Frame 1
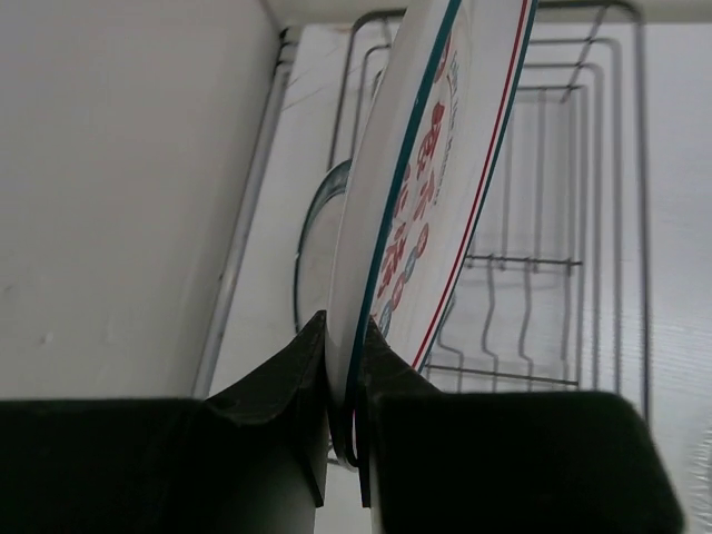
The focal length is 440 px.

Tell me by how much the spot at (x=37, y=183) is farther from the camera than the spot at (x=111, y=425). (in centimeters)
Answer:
around 27.3 cm
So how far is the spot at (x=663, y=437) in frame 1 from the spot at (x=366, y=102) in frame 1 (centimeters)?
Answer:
around 44.9 cm
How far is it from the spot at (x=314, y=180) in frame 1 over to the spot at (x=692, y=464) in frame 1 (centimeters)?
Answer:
around 45.0 cm
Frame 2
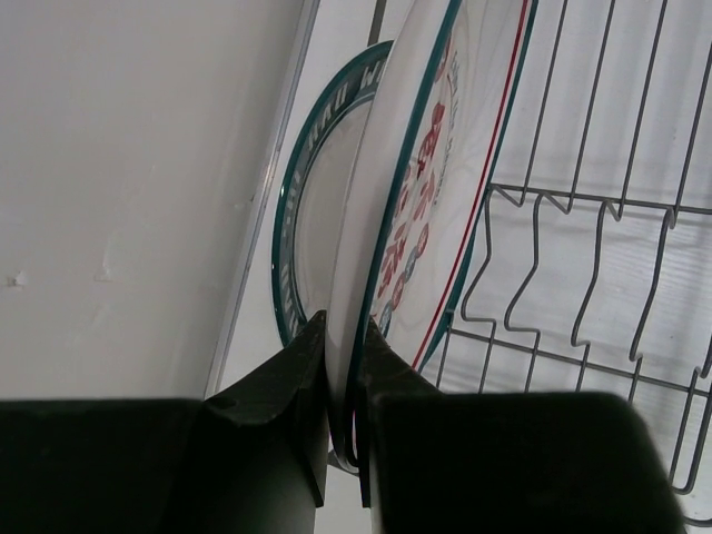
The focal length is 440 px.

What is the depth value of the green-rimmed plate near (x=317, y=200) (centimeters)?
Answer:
around 19.1 cm
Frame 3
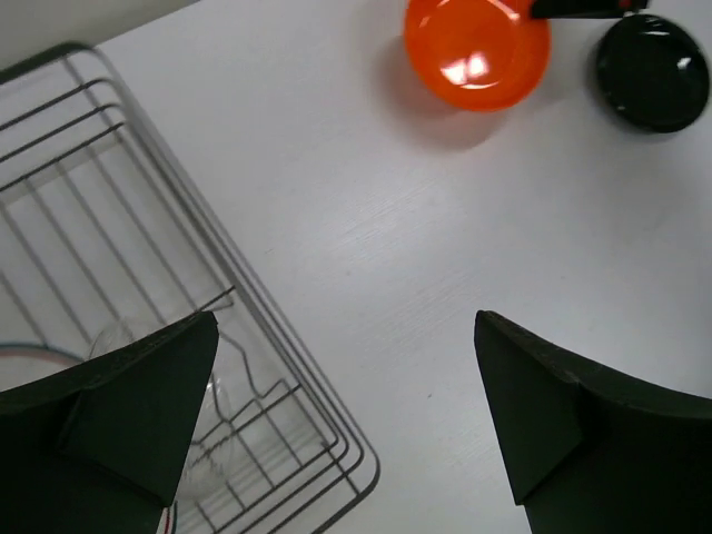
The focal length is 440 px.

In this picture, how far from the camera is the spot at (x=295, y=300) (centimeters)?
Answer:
around 42.8 cm
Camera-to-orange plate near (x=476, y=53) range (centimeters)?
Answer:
around 45.1 cm
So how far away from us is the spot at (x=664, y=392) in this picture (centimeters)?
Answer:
around 7.9 cm
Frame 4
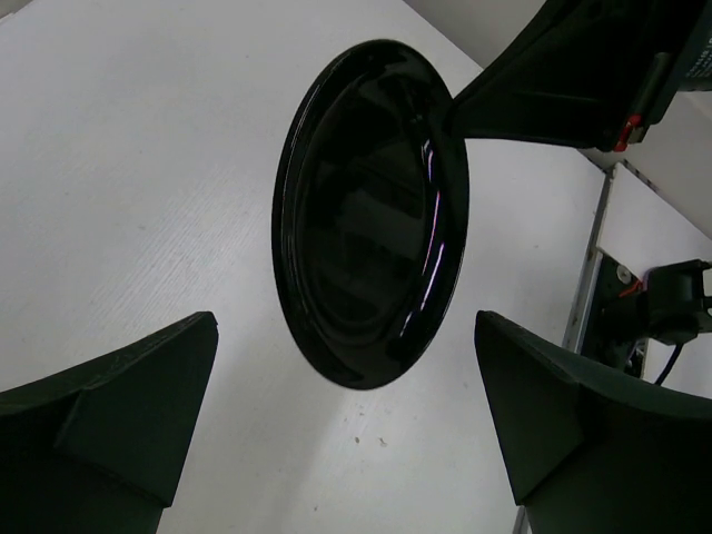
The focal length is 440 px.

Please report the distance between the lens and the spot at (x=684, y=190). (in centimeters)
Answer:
around 73.2 cm
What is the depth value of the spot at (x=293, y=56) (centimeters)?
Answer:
around 51.9 cm
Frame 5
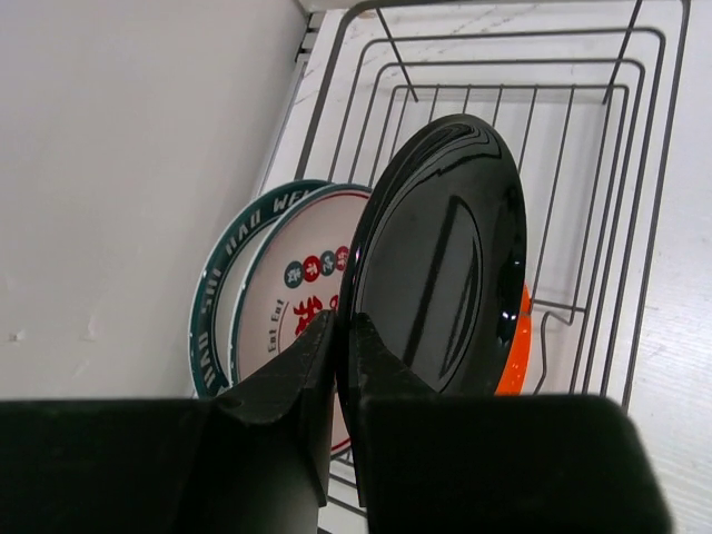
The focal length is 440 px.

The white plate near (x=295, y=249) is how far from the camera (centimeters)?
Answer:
around 28.1 cm
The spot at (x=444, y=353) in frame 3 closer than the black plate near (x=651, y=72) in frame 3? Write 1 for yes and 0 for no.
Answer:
1
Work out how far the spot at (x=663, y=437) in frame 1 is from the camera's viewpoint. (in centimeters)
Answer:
around 37.2 cm
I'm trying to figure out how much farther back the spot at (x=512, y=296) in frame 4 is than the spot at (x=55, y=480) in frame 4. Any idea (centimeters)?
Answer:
around 48.4 cm
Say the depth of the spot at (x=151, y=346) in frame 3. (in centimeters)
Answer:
around 11.0 cm
